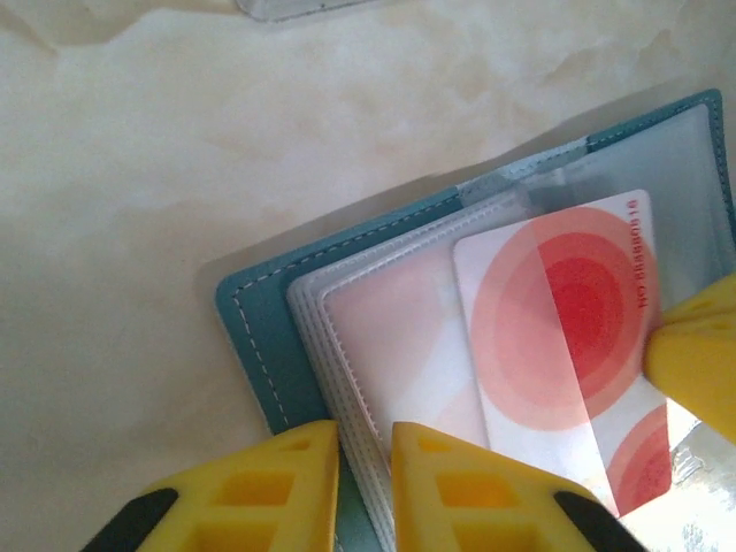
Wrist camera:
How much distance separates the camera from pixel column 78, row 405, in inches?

3.1 in

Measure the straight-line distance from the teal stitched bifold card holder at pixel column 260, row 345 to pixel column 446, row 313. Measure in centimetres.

3.9 cm

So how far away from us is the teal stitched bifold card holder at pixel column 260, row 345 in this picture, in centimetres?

9.0 cm

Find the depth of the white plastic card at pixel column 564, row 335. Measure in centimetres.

10.7 cm

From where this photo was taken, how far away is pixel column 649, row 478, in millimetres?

121 mm

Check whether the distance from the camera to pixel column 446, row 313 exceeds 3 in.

yep

